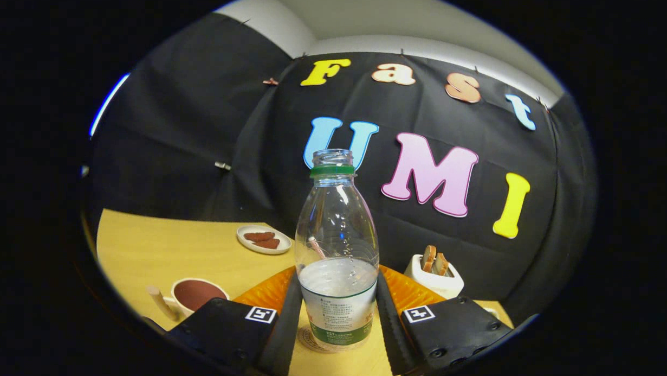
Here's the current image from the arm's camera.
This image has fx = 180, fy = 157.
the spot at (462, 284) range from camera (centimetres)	21.8
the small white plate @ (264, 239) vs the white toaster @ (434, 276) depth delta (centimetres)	34.2
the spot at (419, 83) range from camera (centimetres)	66.0
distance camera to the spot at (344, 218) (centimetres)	10.7
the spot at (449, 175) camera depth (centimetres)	53.8
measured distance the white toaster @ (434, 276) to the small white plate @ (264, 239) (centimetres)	55.5
